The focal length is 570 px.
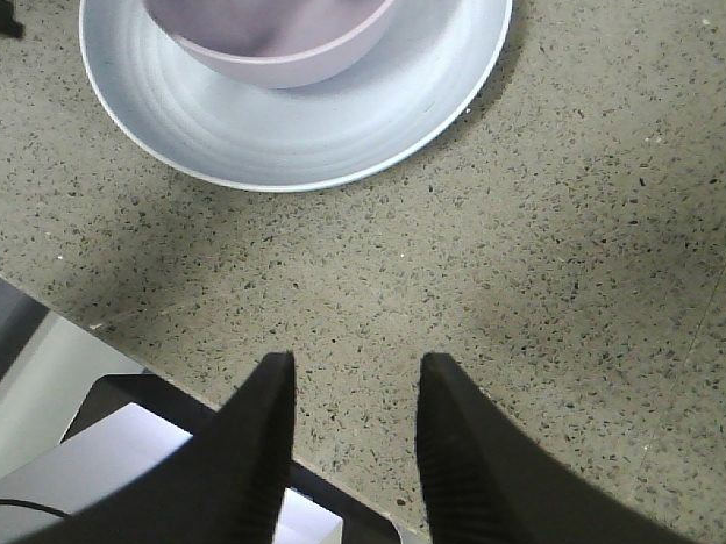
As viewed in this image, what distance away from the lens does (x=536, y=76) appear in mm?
297

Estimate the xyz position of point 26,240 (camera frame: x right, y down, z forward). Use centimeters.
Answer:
(-17.0, -1.6, 29.2)

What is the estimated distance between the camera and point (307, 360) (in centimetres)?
26.5

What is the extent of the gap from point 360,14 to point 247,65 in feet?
0.298

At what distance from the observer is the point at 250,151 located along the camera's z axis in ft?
0.941

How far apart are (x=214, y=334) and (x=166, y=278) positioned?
3.8cm

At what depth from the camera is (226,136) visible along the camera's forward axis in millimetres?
291

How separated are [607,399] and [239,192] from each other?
198mm

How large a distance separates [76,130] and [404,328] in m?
0.206

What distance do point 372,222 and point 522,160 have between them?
8.1cm

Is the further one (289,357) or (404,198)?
(404,198)

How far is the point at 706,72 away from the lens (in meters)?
0.290

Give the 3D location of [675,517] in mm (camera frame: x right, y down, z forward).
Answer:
(127, 100, 238)

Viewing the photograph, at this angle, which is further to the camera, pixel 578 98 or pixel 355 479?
pixel 578 98

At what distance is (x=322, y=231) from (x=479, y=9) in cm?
14.0

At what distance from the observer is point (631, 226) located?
0.271m

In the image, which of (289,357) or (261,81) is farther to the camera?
(261,81)

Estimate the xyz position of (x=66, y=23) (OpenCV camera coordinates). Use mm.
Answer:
(-172, -145, 331)

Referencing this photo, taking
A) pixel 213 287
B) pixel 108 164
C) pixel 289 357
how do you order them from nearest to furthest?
pixel 289 357 → pixel 213 287 → pixel 108 164

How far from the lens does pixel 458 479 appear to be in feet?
0.329

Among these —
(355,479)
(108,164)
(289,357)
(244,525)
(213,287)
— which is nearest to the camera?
(244,525)

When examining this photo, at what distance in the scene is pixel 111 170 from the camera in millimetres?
300

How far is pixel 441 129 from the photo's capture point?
0.262 m
